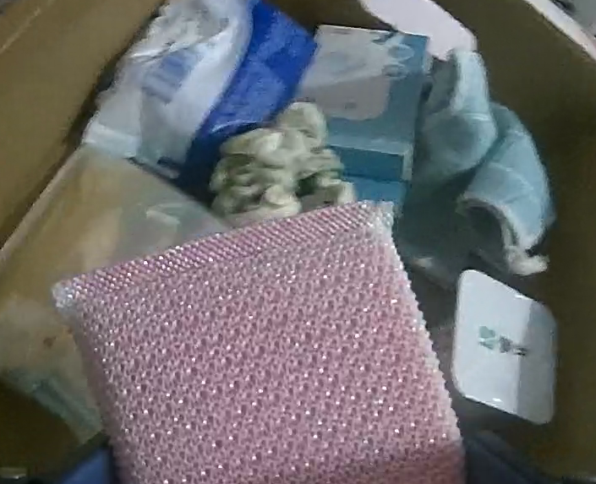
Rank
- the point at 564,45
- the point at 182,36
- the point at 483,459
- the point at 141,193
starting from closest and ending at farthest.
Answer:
the point at 483,459 → the point at 141,193 → the point at 182,36 → the point at 564,45

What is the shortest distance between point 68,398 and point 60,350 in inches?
0.63

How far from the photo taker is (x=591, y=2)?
1.522 metres

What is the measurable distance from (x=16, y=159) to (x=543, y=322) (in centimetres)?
23.8

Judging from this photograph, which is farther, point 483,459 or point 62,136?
point 62,136

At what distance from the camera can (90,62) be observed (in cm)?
24.8

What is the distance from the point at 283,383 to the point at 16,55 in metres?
0.128

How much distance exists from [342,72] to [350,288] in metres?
0.236

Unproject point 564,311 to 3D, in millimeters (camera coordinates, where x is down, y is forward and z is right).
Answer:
(33, 297, 133)

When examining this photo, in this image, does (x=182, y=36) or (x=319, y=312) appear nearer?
(x=319, y=312)

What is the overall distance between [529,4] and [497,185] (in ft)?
0.393

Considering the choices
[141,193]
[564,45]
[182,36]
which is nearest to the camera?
[141,193]

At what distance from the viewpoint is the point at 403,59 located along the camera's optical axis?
34.2 cm

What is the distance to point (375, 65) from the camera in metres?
0.341

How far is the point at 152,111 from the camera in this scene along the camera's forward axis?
263 mm

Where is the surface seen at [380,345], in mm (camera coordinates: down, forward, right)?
(20, 124, 16)

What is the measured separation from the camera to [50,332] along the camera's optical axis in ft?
0.656

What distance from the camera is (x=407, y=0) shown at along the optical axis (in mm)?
374

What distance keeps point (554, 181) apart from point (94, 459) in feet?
1.091

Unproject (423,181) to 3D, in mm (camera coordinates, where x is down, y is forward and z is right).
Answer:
(-31, 313, 63)

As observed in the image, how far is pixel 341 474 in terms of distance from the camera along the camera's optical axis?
0.388 ft

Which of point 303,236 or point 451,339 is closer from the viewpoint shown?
point 303,236

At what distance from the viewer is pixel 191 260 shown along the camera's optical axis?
127 millimetres
